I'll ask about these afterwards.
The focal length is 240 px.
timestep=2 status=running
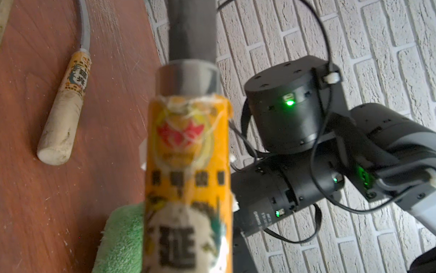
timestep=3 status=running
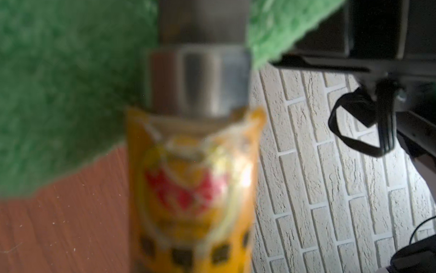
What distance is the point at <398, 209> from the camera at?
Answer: The depth is 66.2 cm.
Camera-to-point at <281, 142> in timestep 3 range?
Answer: Somewhere near 62.3 cm.
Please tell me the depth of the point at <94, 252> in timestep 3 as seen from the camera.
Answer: Roughly 24.9 cm from the viewpoint.
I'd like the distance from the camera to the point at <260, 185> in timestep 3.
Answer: Somewhere near 64.5 cm.
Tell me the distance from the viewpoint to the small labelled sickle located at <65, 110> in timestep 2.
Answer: Approximately 18.7 cm.
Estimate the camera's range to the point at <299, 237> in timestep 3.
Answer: The camera is 67.7 cm from the point at <299, 237> in timestep 3.
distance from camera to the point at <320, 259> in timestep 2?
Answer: 68.9 cm, roughly.
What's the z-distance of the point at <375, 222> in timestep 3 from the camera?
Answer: Roughly 66.9 cm.
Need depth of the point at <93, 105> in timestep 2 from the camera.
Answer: The depth is 26.6 cm.
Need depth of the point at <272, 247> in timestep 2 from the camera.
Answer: It's about 69.6 cm away.
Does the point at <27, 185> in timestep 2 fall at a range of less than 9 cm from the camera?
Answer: No.
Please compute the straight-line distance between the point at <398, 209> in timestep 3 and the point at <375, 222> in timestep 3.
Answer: ~6.0 cm
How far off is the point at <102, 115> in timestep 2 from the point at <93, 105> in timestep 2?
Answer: Around 1.8 cm, point to point.
